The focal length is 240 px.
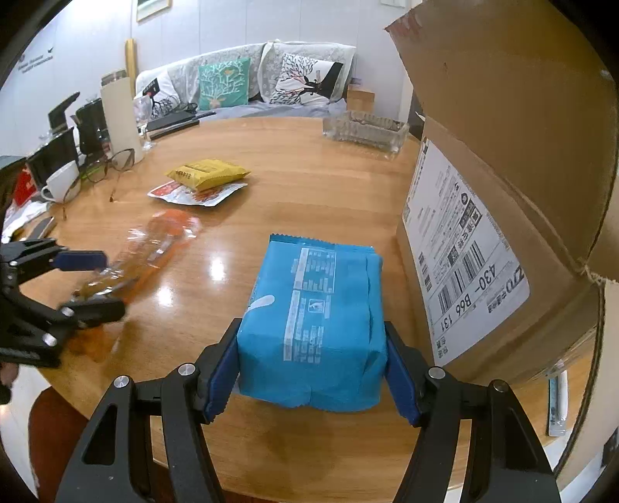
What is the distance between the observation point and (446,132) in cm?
10.5

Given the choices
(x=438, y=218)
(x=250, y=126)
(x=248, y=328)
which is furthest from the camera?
(x=250, y=126)

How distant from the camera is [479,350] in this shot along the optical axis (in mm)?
76

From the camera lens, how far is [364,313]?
0.11 meters

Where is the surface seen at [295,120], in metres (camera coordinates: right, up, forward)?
(-0.033, 0.366, 0.532)

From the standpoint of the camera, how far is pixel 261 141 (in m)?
0.40

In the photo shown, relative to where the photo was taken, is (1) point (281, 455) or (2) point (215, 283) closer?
(1) point (281, 455)

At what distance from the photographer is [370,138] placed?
38.3cm

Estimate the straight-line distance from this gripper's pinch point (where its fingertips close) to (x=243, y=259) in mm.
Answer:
90

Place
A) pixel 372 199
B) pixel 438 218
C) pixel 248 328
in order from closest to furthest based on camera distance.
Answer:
pixel 248 328
pixel 438 218
pixel 372 199

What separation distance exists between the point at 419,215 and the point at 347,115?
422mm

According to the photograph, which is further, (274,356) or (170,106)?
(170,106)

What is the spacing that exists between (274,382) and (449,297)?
0.317 feet

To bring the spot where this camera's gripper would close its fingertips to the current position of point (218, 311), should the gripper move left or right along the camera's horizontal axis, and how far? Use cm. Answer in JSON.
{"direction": "left", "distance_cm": 6.3}

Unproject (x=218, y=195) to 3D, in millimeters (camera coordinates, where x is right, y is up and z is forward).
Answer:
(-98, 74, 239)

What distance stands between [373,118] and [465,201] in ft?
1.58

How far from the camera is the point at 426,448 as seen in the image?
4.3cm

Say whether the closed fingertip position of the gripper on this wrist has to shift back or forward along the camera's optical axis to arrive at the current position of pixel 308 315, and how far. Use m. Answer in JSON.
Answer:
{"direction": "back", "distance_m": 0.024}

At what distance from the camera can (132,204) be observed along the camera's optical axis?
252 mm

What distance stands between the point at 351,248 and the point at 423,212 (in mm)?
59

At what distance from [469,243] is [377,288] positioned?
0.05 m

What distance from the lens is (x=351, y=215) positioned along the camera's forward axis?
9.39 inches

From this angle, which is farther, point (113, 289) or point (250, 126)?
point (250, 126)

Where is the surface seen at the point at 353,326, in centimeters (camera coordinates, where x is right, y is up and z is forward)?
(2.0, -2.8, 10.2)

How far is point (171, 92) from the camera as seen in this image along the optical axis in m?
1.26

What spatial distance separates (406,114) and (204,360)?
6.428 ft

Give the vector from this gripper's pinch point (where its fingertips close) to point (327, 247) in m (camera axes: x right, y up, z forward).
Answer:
(0.010, 0.046, 0.012)
